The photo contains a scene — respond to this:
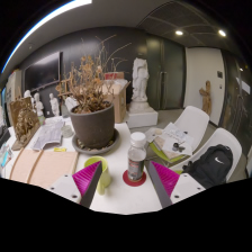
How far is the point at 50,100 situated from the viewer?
202.6 centimetres

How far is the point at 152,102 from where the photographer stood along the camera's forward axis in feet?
9.932

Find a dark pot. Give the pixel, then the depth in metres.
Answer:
(93, 126), 0.392 metres

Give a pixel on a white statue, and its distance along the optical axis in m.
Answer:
[141,81], 1.995 m

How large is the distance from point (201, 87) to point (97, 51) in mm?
3265

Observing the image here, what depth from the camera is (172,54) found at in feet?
7.731

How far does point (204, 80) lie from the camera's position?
6.863ft

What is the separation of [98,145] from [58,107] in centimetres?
227.1

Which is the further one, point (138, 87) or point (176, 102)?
point (176, 102)

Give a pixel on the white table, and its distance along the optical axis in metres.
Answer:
(126, 196), 0.265 metres

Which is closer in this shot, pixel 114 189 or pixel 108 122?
pixel 114 189

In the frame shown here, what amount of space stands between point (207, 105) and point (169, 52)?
207.4cm

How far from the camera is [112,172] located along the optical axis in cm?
35.8

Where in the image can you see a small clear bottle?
(136, 157)

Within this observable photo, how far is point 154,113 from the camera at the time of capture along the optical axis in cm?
214.9

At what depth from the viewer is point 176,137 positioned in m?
0.986

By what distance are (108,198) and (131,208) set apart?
83 millimetres

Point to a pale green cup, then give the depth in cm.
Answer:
(105,178), 26.8 cm

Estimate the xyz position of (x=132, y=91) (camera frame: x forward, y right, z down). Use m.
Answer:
(2.615, 0.154, -0.936)

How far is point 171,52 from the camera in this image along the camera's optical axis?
2309mm

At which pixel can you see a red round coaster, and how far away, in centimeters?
(134,183), 30.8 centimeters

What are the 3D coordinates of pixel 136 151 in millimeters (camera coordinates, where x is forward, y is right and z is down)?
(251, 26, 68)

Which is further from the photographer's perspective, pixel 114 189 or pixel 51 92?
pixel 51 92
